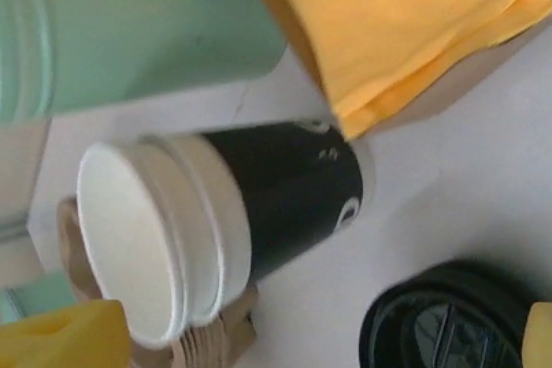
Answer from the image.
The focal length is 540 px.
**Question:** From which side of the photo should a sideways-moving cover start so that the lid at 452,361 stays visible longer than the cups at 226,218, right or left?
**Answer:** Left.

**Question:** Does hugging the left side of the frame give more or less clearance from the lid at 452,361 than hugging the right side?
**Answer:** More.

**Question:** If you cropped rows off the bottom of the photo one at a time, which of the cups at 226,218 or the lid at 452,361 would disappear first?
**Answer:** The lid.

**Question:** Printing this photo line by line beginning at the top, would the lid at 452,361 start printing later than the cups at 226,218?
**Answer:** Yes.

